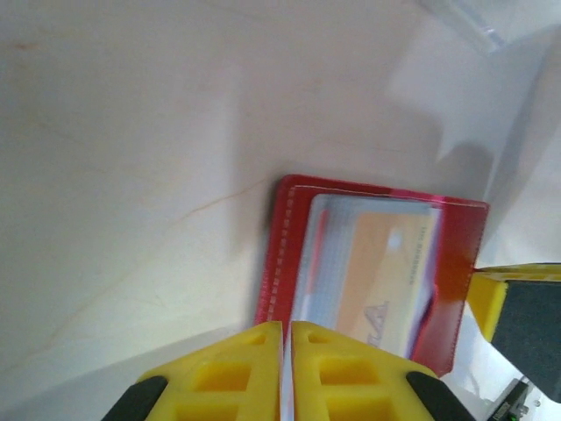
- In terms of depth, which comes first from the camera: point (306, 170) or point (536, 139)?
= point (306, 170)
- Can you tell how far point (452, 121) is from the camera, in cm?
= 16.7
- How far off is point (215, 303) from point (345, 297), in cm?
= 4.6
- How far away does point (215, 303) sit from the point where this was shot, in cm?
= 9.8
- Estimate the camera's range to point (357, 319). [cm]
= 12.5
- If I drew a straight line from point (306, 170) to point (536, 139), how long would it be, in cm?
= 24.9
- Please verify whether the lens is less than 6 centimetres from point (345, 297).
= no
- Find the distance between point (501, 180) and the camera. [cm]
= 23.3
